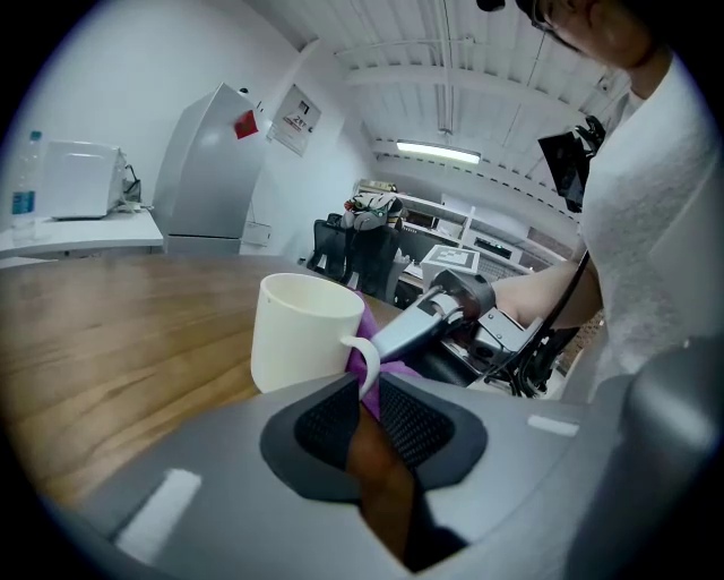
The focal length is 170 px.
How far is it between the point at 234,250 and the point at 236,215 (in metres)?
0.26

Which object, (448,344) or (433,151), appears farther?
(433,151)

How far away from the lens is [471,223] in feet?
8.53

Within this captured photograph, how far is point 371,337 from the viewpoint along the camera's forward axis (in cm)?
16.3

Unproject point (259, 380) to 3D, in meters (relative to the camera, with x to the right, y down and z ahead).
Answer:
(-0.088, 0.076, 0.118)

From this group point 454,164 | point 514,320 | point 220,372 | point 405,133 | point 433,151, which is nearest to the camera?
point 220,372

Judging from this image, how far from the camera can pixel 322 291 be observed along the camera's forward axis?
6.53 inches

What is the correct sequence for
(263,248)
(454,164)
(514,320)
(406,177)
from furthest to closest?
(406,177) > (454,164) > (263,248) > (514,320)

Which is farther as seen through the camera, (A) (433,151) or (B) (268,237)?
(A) (433,151)

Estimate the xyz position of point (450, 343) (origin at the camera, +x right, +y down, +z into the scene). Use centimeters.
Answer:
(10.1, 6.5, 18.4)

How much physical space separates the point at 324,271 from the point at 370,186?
76.32 inches

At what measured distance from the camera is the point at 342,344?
0.374ft

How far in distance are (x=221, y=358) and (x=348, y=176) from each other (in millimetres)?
3164

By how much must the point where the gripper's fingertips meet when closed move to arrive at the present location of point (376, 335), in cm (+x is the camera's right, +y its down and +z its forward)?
(0.2, -1.0, 4.4)

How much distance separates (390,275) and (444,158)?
310.1 cm

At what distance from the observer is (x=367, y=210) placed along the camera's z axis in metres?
1.06

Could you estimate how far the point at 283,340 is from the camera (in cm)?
10.0

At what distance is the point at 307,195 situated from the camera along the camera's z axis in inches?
76.42

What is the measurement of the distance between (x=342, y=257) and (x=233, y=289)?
169.9 centimetres

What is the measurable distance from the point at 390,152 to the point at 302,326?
402.4 centimetres

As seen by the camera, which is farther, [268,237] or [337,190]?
[337,190]

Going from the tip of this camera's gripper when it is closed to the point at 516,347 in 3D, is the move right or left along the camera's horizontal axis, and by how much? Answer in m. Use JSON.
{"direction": "right", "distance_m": 0.135}

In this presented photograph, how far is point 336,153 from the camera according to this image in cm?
204.4

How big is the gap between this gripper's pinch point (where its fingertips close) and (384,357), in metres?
0.03

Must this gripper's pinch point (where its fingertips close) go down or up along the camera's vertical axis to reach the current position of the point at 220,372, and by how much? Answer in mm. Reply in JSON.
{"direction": "down", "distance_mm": 24}

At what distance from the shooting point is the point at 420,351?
0.591 ft

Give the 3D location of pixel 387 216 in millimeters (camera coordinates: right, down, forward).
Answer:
(153, -503, 1139)
